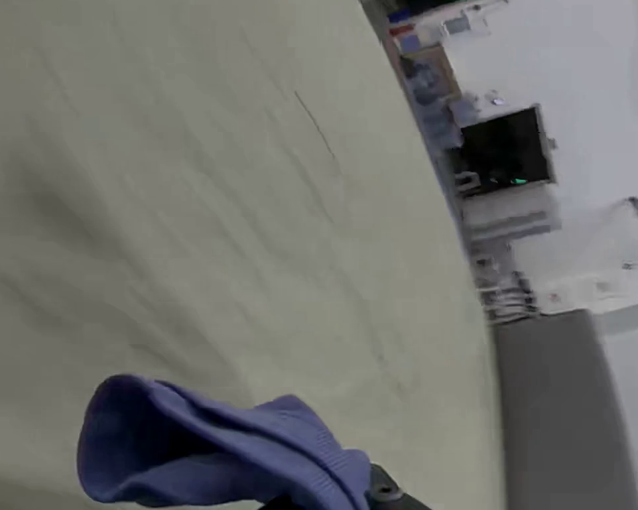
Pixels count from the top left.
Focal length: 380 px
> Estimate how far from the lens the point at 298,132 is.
0.46 m
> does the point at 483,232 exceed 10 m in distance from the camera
no
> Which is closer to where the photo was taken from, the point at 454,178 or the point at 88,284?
the point at 88,284
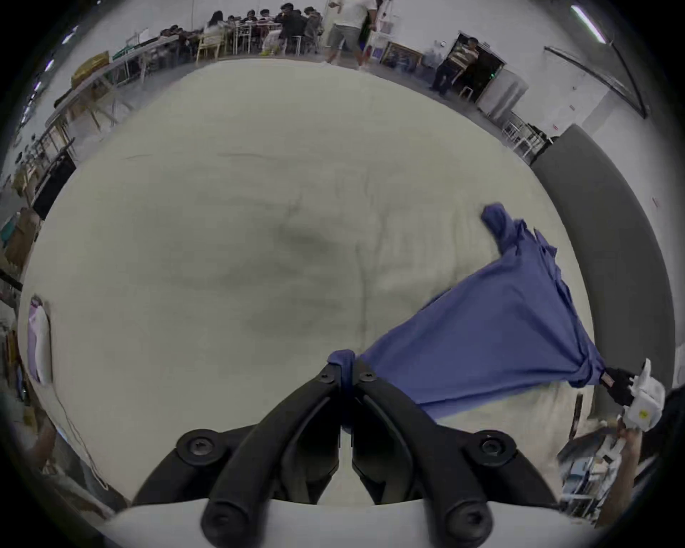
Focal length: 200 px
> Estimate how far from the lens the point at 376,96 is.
0.50 m
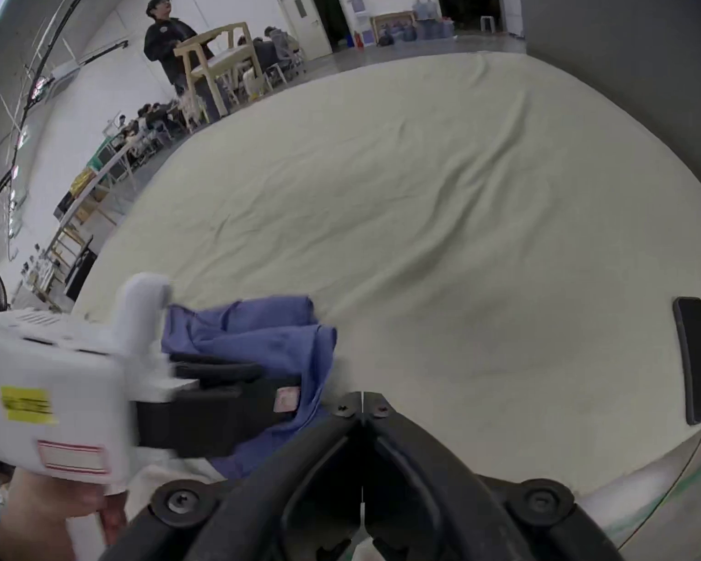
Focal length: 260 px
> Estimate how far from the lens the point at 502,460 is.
0.16 m
